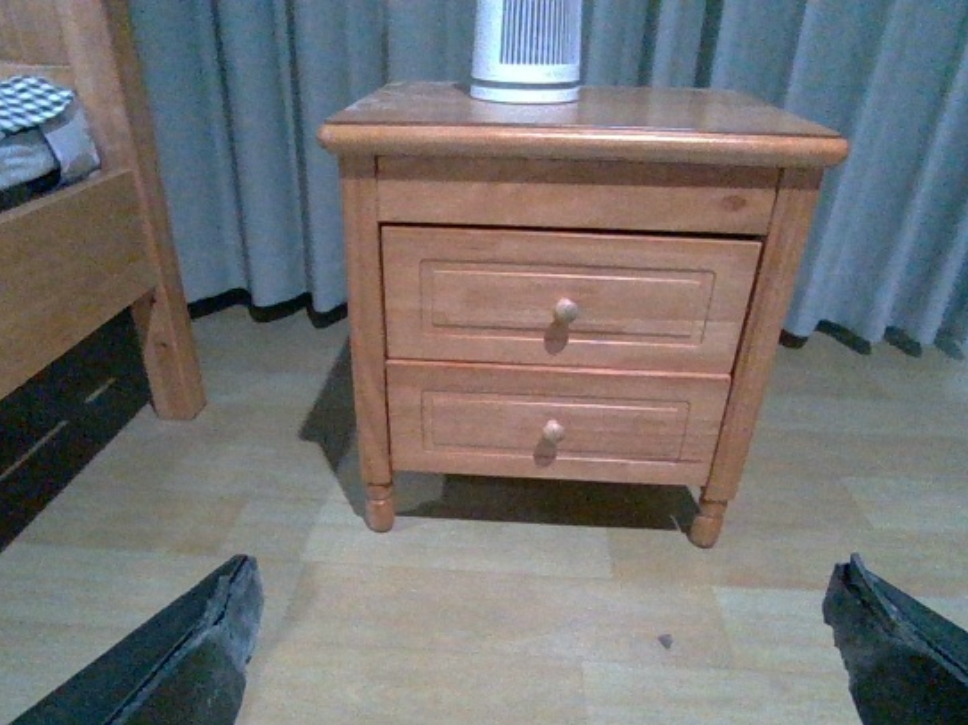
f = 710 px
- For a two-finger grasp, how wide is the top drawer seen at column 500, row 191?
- 5.8 cm
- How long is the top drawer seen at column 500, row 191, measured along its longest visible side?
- 36.6 cm
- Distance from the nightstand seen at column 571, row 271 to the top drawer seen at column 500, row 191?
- 10.6 cm
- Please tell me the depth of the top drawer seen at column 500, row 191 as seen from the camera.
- 65.7 cm
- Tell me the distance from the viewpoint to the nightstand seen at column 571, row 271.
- 70.1 cm
